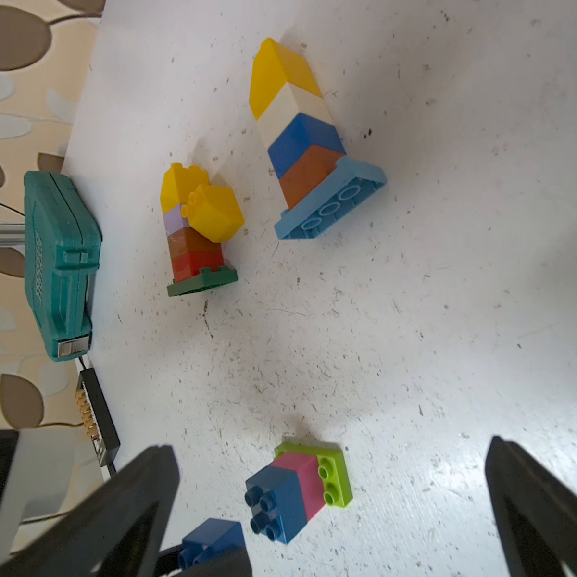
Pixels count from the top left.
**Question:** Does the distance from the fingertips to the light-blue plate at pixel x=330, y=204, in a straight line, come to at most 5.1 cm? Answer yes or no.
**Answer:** no

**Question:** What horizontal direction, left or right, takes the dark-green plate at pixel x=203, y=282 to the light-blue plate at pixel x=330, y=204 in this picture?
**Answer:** right

